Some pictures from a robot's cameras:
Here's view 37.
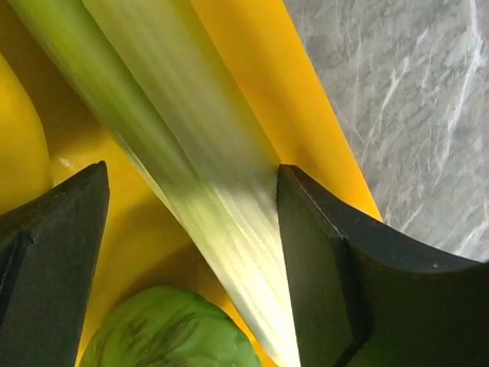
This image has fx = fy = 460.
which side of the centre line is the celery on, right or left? Left
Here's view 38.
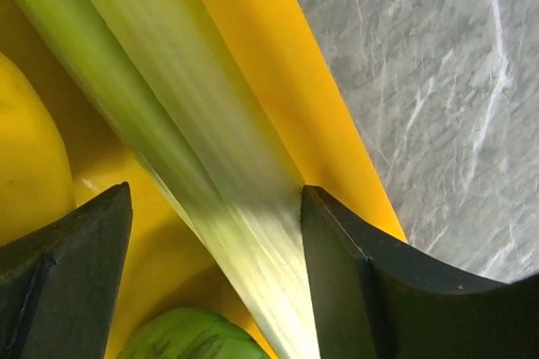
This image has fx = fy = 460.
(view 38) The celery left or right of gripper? Left
